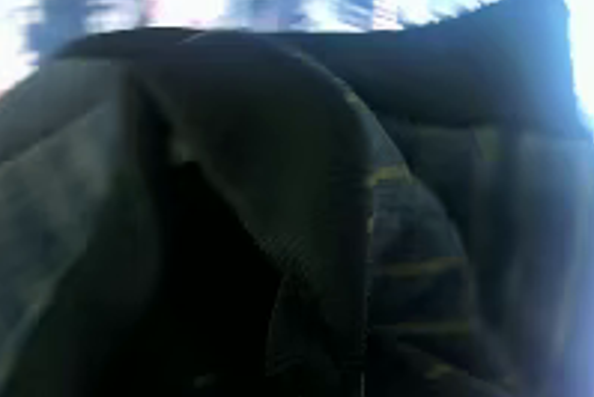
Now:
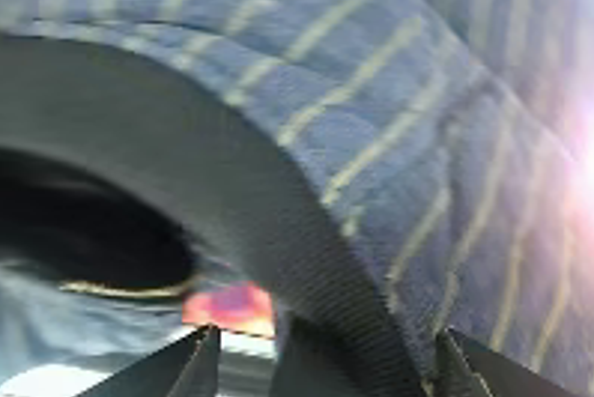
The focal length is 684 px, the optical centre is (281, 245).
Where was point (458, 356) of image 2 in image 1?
on the gripper
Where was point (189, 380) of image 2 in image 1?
on the gripper
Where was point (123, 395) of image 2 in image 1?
on the gripper
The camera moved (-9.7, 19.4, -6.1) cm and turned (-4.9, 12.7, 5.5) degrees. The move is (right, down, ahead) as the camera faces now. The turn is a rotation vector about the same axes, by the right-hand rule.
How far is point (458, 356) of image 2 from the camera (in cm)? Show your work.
Match in image 1: it moves with the camera, so can't triangulate
Estimated depth ≈ 14.6 cm
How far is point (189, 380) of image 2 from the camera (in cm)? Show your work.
Match in image 1: it moves with the camera, so can't triangulate
Estimated depth ≈ 13.7 cm
